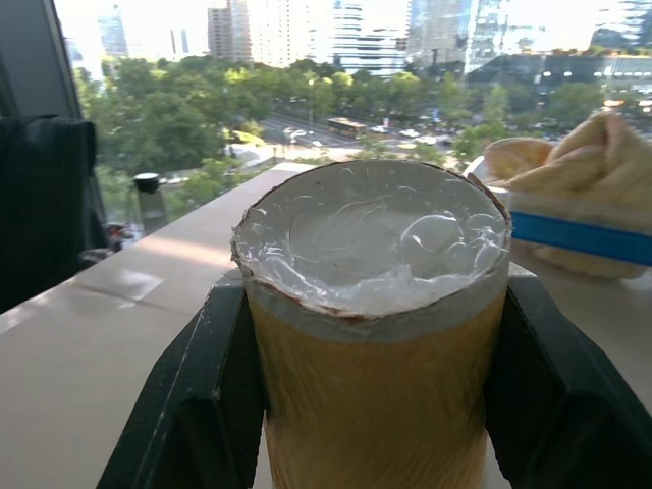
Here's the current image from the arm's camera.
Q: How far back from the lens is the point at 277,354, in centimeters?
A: 6.7cm
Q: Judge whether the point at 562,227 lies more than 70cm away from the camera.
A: no
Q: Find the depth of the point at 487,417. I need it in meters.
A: 0.074m
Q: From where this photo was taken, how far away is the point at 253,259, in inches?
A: 2.8in
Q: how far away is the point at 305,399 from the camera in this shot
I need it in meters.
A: 0.068m
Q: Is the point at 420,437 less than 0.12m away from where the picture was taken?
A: yes
